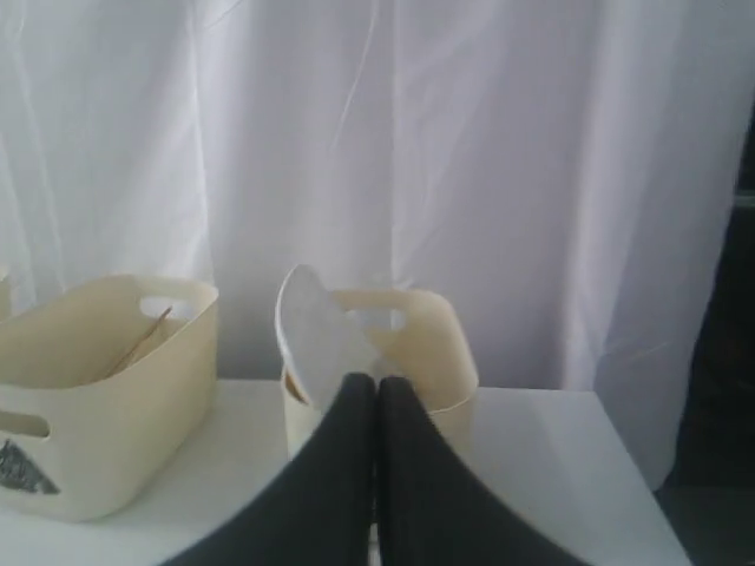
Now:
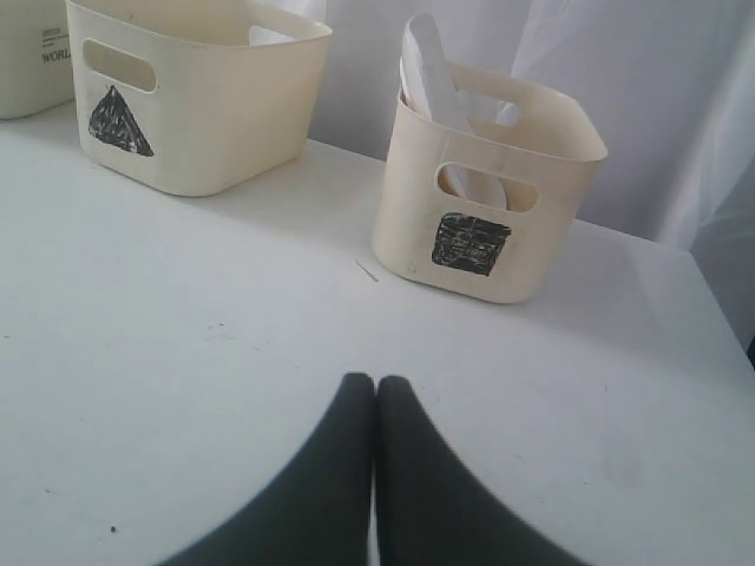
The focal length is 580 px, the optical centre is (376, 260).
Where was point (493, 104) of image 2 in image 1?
[381, 305]
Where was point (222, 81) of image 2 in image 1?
[114, 406]
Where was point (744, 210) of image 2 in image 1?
[626, 336]
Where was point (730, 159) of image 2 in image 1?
[597, 300]
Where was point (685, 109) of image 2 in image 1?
[545, 267]
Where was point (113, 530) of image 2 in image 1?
out of view
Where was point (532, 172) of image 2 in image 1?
hidden
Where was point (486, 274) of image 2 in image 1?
hidden
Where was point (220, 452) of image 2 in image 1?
out of view
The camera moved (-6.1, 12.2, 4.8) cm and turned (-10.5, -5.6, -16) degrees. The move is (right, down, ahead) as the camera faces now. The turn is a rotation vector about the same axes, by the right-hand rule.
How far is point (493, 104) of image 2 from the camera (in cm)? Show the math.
Match in image 1: (381, 305)
Lens distortion: small
Corrected for the turn = (381, 305) rotated by (10.5, 5.6, 16) degrees = (440, 207)
Disparity in y = 207 − 104 = 103 px
Pixels from centre = 207 − 260 = -53 px
Depth = (focal length × move down − pixels from centre × move ahead) / disparity = (580 × 12.2 − (-53) × 4.8) / 103 = (7076 − (-254.4)) / 103 = 7330.4 / 103 = 71.2 cm
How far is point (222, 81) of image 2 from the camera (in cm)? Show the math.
Match in image 1: (114, 406)
Lens distortion: small
Corrected for the turn = (114, 406) rotated by (10.5, 5.6, 16) degrees = (169, 229)
Disparity in y = 229 − 81 = 148 px
Pixels from centre = 229 − 260 = -31 px
Depth = (focal length × move down − pixels from centre × move ahead) / disparity = (580 × 12.2 − (-31) × 4.8) / 148 = (7076 − (-148.8)) / 148 = 7224.8 / 148 = 48.8 cm
